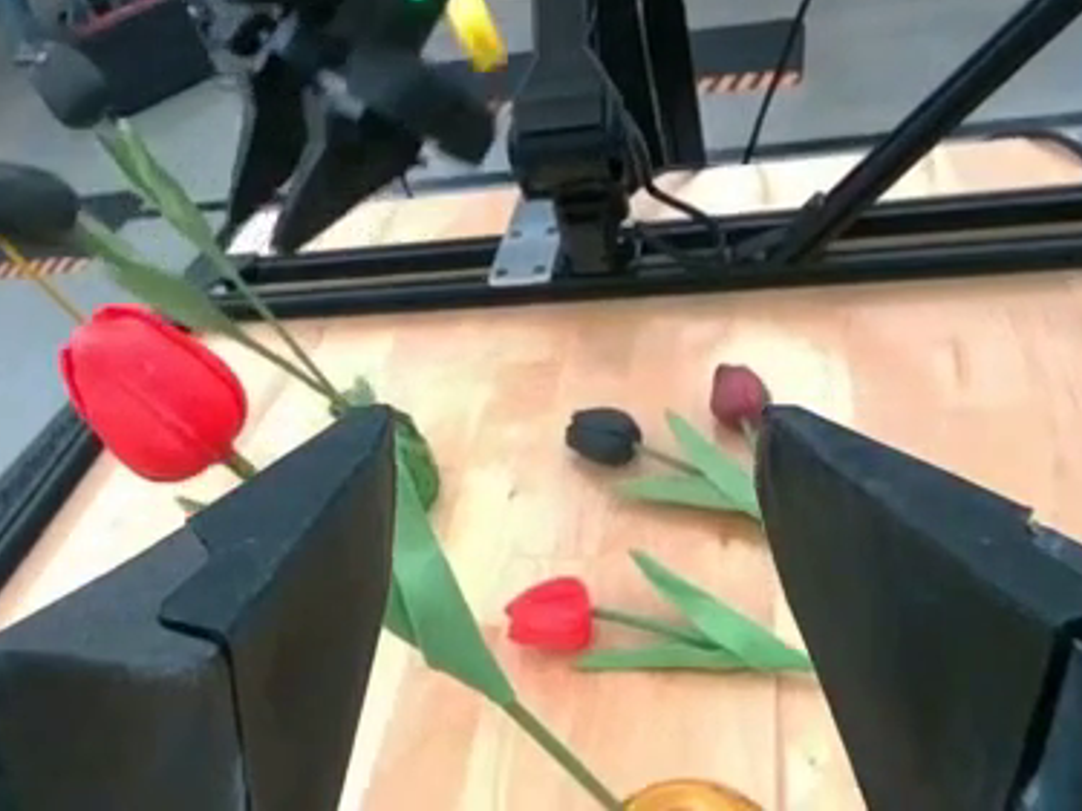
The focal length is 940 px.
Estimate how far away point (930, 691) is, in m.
0.073
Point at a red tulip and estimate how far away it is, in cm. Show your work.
Location: (154, 391)
Opposite edges: (82, 323), (219, 460)
Size in the image = sqrt((219 - 82)^2 + (460 - 323)^2) = 194 px
Actual size: about 4.6 cm
Distance from the camera = focal length * actual size / size in the image = 940 * 4.6 / 194 = 22.3 cm
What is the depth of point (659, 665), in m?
0.456
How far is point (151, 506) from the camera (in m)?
0.647
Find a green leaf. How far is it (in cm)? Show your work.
Location: (705, 610)
Opposite edges: (641, 571), (788, 668)
Size in the image = sqrt((788 - 641)^2 + (668 - 571)^2) = 176 px
Actual size: about 8.2 cm
Distance from the camera = focal length * actual size / size in the image = 940 * 8.2 / 176 = 43.8 cm
